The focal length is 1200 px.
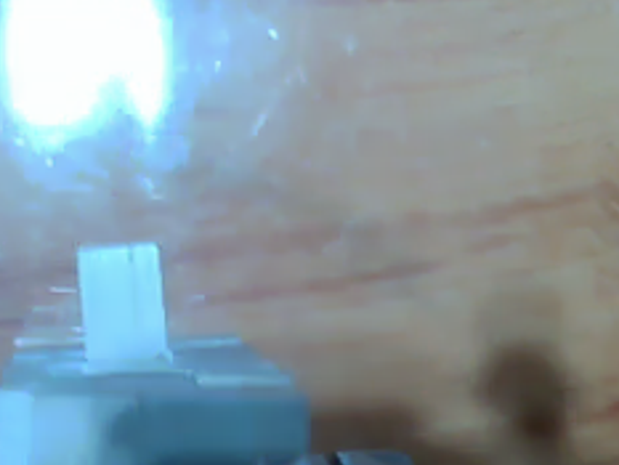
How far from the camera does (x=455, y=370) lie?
0.413m

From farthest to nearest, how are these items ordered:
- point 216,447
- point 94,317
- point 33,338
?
point 33,338, point 94,317, point 216,447

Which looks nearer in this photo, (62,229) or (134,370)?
(134,370)

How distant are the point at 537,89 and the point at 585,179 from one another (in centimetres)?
3.4

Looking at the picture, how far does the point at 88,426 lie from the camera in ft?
0.887

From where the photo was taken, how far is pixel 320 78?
1.326 feet

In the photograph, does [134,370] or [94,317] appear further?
[94,317]

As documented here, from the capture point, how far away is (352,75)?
406 millimetres

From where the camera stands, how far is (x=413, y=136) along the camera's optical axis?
1.342ft

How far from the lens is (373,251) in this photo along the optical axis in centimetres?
40.8

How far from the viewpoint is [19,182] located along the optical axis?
39.0 cm

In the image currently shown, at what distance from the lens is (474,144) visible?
0.412m

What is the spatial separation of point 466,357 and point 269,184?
0.087 metres

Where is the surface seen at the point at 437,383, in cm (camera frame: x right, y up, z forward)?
(4.2, -5.0, 41.2)

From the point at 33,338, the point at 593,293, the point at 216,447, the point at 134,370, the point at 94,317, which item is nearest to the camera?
the point at 216,447

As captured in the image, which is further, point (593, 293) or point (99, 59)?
point (593, 293)

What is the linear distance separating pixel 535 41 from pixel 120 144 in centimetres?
14.1

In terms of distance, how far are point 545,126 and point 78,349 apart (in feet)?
0.563

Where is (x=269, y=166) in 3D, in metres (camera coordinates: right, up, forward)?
(-0.013, 0.022, 0.402)

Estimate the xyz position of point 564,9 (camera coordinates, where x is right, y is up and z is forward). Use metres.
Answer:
(0.083, 0.074, 0.415)

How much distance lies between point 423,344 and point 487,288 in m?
0.028

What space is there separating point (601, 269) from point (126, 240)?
0.518ft

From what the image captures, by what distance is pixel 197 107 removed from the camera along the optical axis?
0.399m
